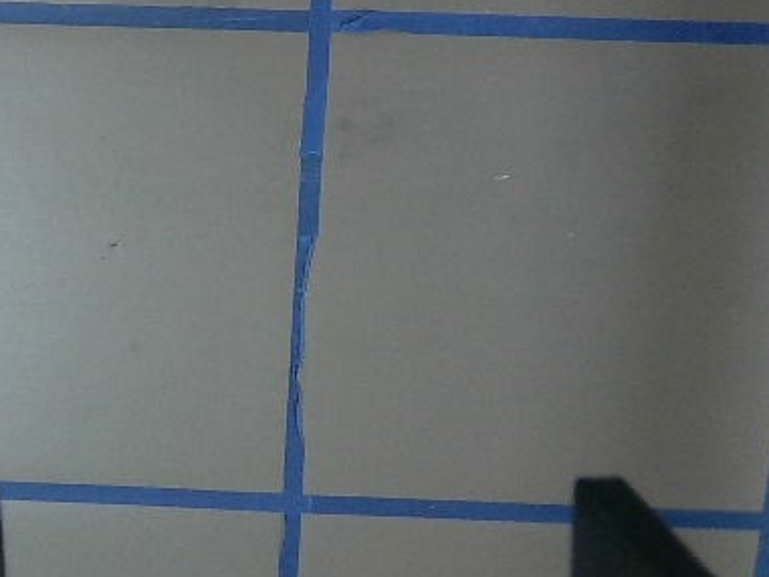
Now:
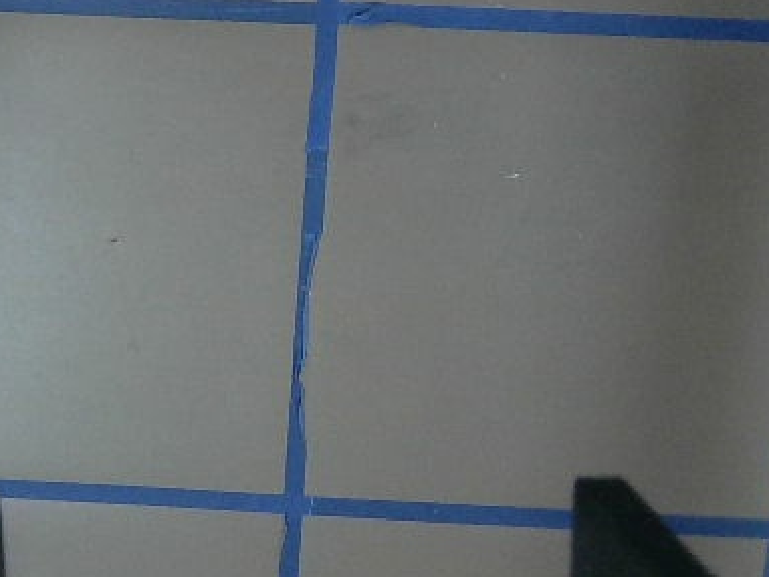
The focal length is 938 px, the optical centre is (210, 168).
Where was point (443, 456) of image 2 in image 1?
[439, 454]
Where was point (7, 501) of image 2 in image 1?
[7, 502]
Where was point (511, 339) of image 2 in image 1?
[504, 338]
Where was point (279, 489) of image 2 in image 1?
[278, 487]
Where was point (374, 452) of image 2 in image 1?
[371, 451]
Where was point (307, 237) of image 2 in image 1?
[303, 240]
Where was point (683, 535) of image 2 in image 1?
[679, 531]
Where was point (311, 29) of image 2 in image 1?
[305, 36]
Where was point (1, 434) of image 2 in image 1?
[4, 437]
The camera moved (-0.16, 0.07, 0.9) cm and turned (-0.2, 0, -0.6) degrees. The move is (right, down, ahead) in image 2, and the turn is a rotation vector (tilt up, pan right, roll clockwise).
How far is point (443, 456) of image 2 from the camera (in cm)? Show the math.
Match in image 1: (439, 454)
Lens distortion: small
With the camera's turn undone = (439, 454) rotated by (0.2, 0, 0.6) degrees = (436, 453)
Shift in x = 436 − 443 = -7 px, too small to triangulate
Depth by eye ≈ 45.4 cm
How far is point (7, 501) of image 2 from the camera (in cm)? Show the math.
Match in image 1: (7, 502)
Lens distortion: small
With the camera's turn undone = (7, 502) rotated by (0.2, 0, 0.6) degrees = (4, 496)
Shift in y = 496 − 501 = -5 px, too small to triangulate
Depth by eye ≈ 46.4 cm
